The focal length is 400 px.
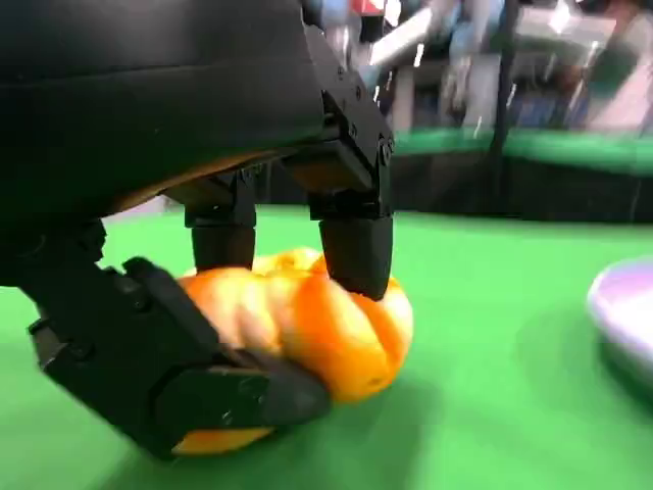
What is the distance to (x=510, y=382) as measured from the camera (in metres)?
0.162

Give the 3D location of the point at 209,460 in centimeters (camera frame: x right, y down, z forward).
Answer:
(-3.9, 6.9, 12.8)

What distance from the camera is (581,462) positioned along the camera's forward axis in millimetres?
120

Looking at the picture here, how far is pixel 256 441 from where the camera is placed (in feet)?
0.445

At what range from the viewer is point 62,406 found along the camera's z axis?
0.159 metres

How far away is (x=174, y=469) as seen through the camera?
0.125 metres

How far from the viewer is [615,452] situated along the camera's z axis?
0.124m

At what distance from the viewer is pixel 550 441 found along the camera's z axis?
129mm

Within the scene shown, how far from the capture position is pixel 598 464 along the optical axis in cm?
11.9

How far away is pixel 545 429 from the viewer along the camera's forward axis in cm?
13.5
